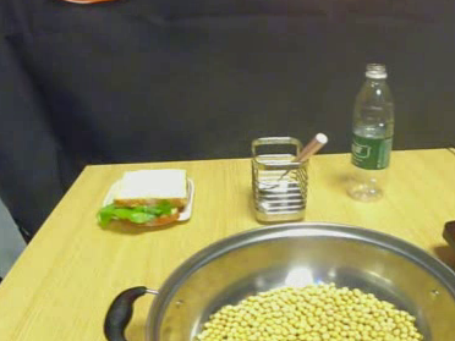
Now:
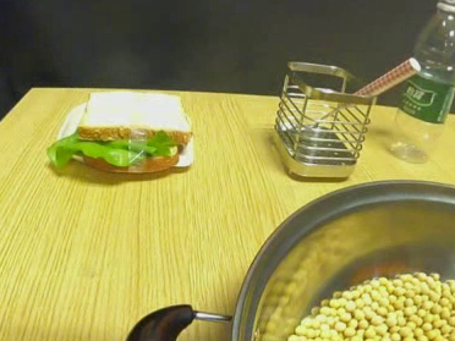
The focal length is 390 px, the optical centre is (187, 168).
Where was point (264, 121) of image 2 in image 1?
[248, 180]
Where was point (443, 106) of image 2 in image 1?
[380, 155]
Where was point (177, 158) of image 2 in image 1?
[178, 215]
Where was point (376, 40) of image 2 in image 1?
[354, 96]
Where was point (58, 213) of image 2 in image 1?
[99, 261]
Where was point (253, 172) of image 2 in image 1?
[232, 220]
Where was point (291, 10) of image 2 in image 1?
[278, 82]
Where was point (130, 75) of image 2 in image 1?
[161, 146]
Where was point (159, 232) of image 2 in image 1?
[159, 261]
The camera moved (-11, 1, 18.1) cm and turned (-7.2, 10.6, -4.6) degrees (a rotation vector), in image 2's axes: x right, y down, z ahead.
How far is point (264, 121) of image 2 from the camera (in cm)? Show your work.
Same point in image 1: (248, 180)
Lens distortion: too large to triangulate
Depth ≈ 50.1 cm
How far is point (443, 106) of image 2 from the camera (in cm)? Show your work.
Same point in image 1: (380, 155)
Lens distortion: too large to triangulate
Depth ≈ 38.9 cm
